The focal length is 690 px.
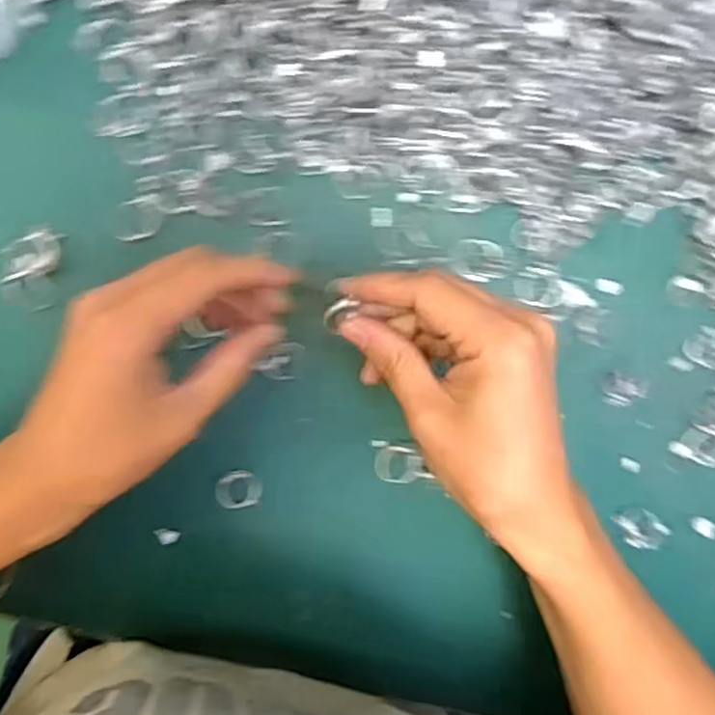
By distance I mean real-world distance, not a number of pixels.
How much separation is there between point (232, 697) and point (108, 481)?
0.105 m

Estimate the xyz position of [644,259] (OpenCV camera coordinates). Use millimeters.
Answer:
(156, -53, 407)

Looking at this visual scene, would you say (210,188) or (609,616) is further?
(210,188)

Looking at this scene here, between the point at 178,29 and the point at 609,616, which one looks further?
the point at 178,29

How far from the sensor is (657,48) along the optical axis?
36.6cm

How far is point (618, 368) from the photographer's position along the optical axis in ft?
1.339

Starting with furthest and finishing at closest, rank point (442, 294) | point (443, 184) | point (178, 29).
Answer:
point (443, 184) > point (178, 29) > point (442, 294)

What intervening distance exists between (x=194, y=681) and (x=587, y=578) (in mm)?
166

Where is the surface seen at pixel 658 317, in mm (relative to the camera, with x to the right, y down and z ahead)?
(167, -21, 413)

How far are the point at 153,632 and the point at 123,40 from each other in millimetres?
307

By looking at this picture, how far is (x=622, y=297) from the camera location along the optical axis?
406mm

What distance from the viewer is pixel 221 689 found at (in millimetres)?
275

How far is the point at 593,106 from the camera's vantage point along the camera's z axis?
37.7cm

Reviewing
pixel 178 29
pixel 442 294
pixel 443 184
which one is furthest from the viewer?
pixel 443 184

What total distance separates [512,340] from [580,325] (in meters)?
0.157

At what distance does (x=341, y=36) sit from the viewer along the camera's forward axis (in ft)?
1.124

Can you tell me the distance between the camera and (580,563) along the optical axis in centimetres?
27.8

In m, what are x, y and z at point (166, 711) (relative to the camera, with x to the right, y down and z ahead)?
(-0.073, 0.134, 0.245)

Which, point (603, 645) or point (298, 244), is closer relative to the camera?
point (603, 645)

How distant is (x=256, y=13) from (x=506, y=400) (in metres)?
0.217

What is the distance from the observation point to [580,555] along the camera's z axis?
0.277m

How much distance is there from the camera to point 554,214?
1.293 feet
